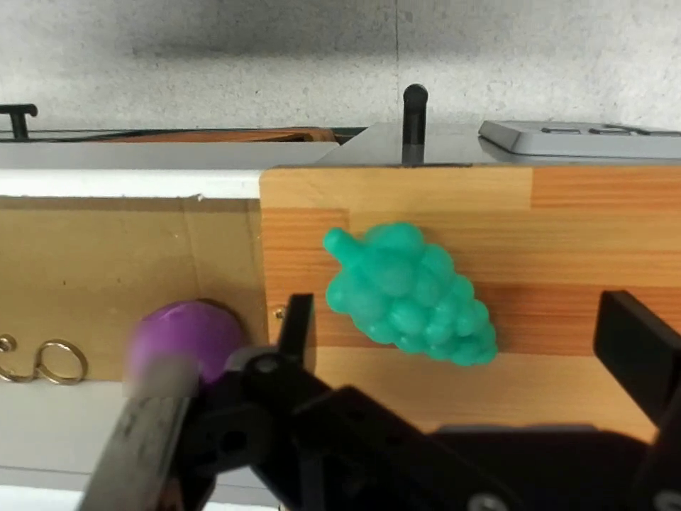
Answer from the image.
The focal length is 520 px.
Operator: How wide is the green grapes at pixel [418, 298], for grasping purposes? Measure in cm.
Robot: Approximately 4 cm.
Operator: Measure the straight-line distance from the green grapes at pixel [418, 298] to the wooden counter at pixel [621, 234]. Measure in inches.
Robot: Around 3 in.
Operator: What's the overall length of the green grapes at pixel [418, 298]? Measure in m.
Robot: Around 0.08 m long.
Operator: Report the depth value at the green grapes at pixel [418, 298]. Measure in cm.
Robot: Its depth is about 18 cm.
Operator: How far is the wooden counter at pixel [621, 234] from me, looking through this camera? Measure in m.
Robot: Estimated at 0.20 m.
